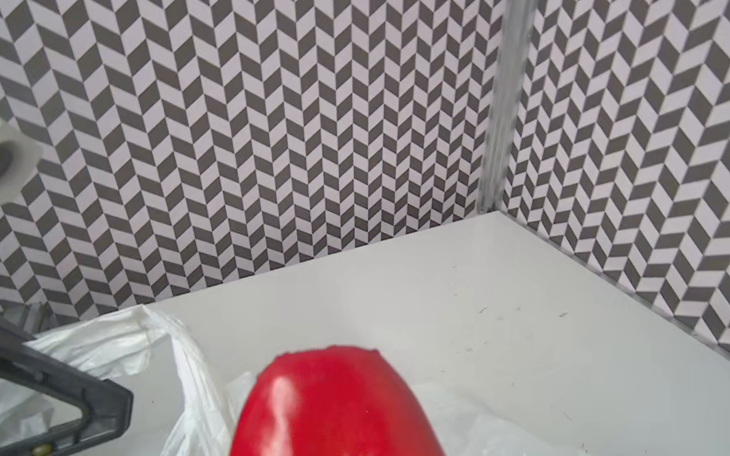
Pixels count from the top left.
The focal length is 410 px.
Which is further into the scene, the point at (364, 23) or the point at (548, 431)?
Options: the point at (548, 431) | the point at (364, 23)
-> the point at (364, 23)
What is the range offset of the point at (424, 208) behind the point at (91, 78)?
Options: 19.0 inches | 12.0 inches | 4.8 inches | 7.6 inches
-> 12.0 inches
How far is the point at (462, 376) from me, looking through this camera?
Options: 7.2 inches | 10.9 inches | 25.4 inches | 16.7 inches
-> 16.7 inches
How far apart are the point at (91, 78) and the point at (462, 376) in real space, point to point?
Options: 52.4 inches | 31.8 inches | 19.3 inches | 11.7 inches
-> 19.3 inches
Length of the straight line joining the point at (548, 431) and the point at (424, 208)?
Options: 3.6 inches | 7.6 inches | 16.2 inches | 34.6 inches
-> 16.2 inches
